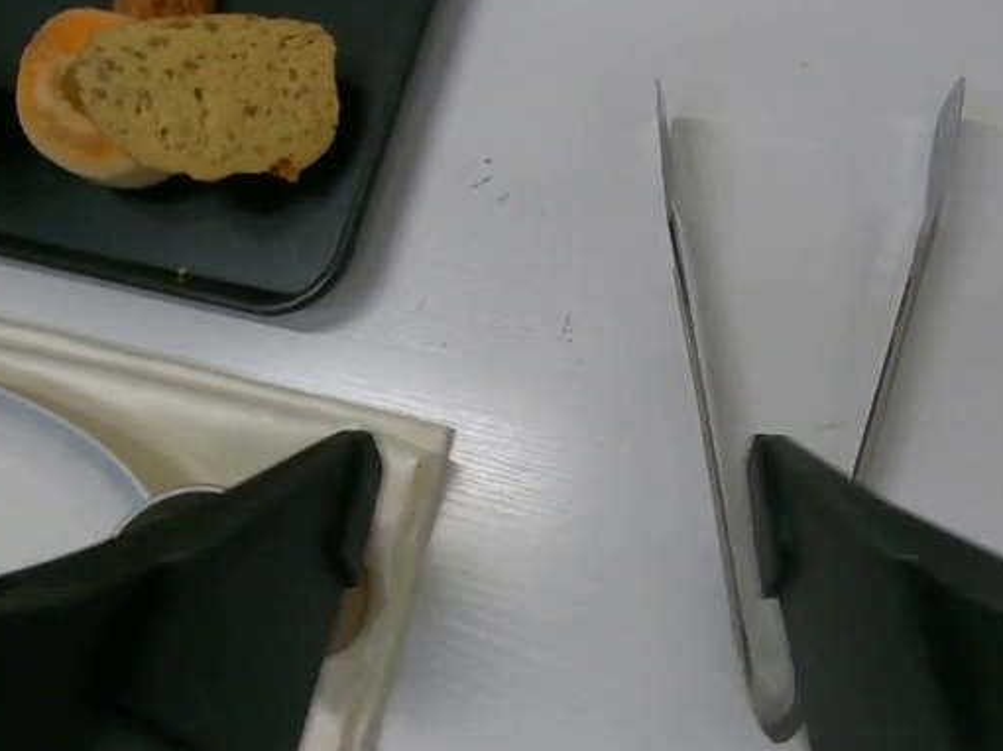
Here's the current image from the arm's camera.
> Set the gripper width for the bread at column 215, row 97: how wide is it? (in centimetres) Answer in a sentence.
The width of the bread at column 215, row 97 is 7.6 centimetres.
